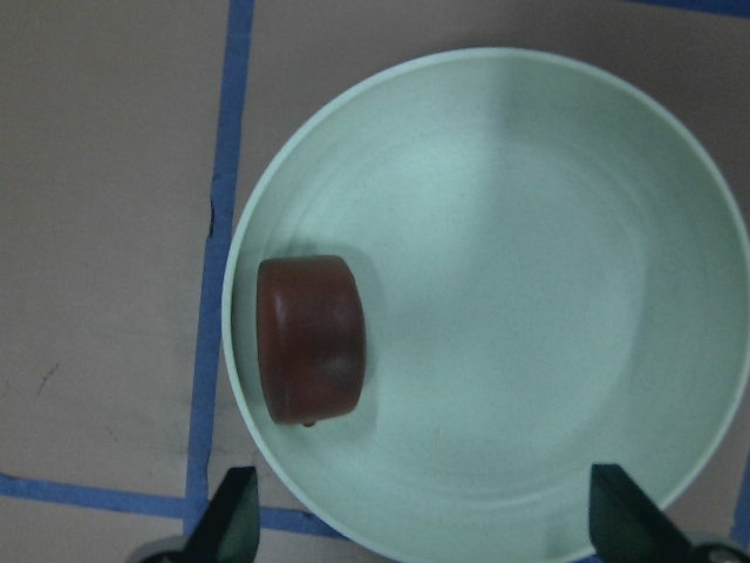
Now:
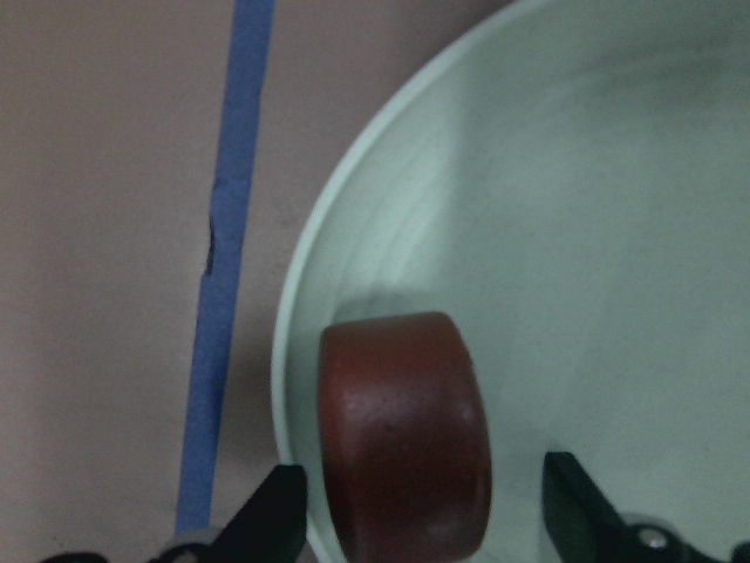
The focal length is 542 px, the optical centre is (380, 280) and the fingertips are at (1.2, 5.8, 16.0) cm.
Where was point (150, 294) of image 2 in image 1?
[173, 252]
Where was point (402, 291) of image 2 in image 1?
[311, 242]
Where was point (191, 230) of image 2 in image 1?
[199, 208]
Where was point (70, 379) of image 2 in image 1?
[119, 312]
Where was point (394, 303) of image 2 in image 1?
[306, 249]
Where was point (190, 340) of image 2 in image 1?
[199, 282]
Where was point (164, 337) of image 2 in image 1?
[182, 280]
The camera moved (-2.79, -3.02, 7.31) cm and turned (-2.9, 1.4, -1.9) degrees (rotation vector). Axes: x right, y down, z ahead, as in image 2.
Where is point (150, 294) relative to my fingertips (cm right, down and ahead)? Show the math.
Match in image 1: (173, 252)
Lens distortion: small
Without the rotation = (173, 252) rotated by (2.9, -1.4, 1.9) degrees = (158, 217)
Parallax in y = 217 - 294 = -77 px
Pixels from centre = 217 - 280 = -63 px
Depth = (focal length * move down - pixels from centre * move ahead) / parallax = (542 * (-3.02) - (-63) * 7.31) / (-77) = (-1636.84 - (-460.53)) / (-77) = -1176.31 / (-77) = 15.3 cm
Right of the camera = (x - centre x) * depth / focal length = (150 - 380) * 15.3 / 542 = -6.5 cm
Down from the camera = (y - centre y) * depth / focal length = (294 - 280) * 15.3 / 542 = 0.4 cm
From the fingertips = (right, down, depth) - fingertips = (-6.5, 0.4, 15.3) - (1.2, 5.8, 16.0) = (-7.7, -5.4, -0.7) cm
Between the fingers? no
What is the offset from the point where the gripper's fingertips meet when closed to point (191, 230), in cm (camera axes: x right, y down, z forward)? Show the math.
Match in image 1: (199, 208)
Lens distortion: small
Without the rotation = (199, 208) rotated by (2.9, -1.4, 1.9) degrees = (186, 173)
Parallax in y = 173 - 230 = -57 px
Pixels from centre = 173 - 280 = -107 px
Depth = (focal length * move down - pixels from centre * move ahead) / parallax = (542 * (-3.02) - (-107) * 7.31) / (-57) = (-1636.84 - (-782.17)) / (-57) = -854.67 / (-57) = 15.0 cm
Right of the camera = (x - centre x) * depth / focal length = (191 - 380) * 15.0 / 542 = -5.2 cm
Down from the camera = (y - centre y) * depth / focal length = (230 - 280) * 15.0 / 542 = -1.4 cm
From the fingertips = (right, down, depth) - fingertips = (-5.2, -1.4, 15.0) - (1.2, 5.8, 16.0) = (-6.4, -7.2, -1.0) cm
Between the fingers? no
